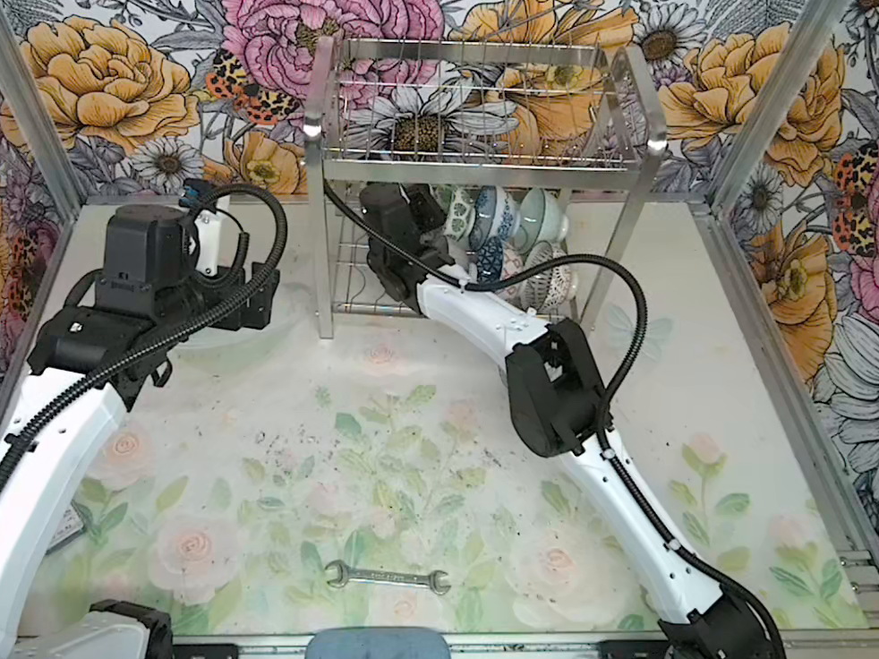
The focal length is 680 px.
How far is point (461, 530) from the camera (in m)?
0.86
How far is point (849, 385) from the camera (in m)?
0.96
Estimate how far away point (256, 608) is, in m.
0.80
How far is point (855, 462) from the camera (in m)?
0.95
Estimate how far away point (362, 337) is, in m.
1.05
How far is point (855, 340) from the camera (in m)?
0.95
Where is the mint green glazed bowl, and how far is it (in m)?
(541, 217), 1.051 m
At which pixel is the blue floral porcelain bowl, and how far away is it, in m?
(507, 208), 1.053 m
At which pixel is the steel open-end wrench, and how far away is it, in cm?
(345, 572), 82.3 cm
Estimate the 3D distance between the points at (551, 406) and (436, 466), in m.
0.26
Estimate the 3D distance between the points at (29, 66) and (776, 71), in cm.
115.9
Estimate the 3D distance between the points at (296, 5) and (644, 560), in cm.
82.8
